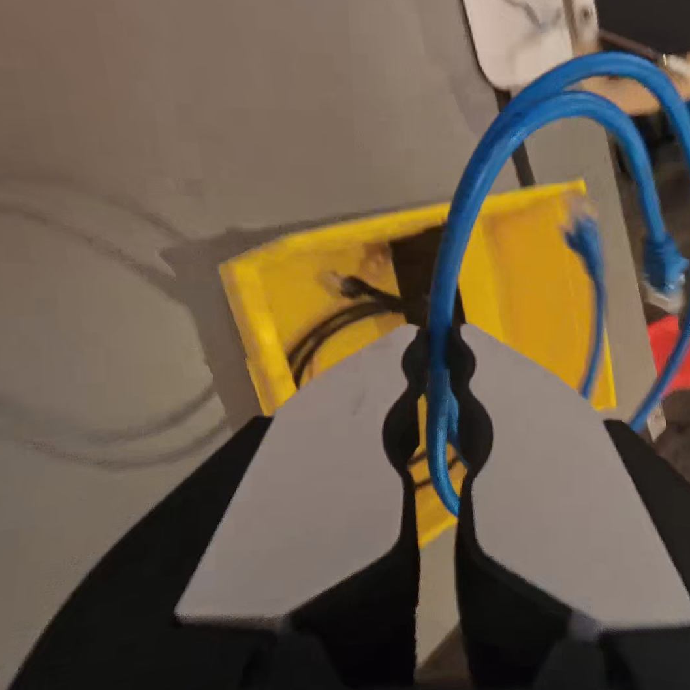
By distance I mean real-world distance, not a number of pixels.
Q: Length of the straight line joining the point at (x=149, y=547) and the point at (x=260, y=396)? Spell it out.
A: Two hundred ninety-one millimetres.
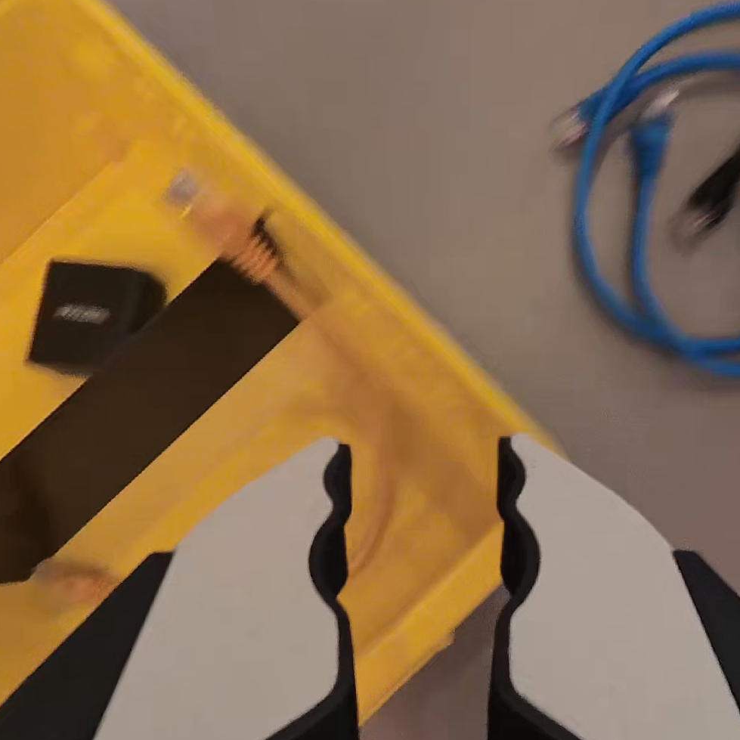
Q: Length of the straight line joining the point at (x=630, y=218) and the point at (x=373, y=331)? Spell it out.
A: One hundred forty-eight millimetres.
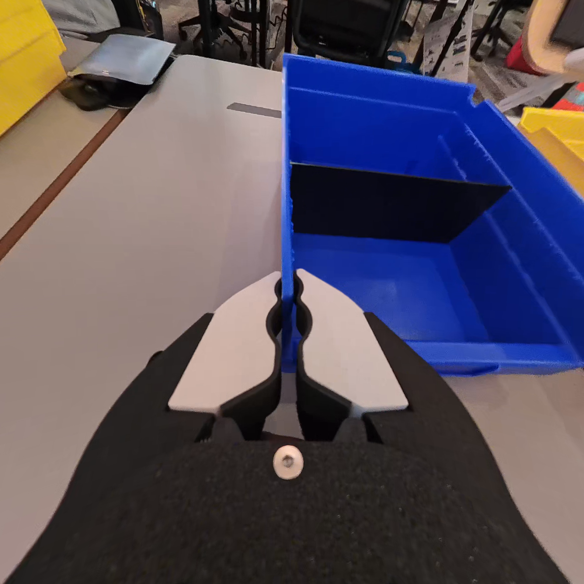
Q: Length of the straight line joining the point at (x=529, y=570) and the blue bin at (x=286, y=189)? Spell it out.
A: One hundred sixty-three millimetres.
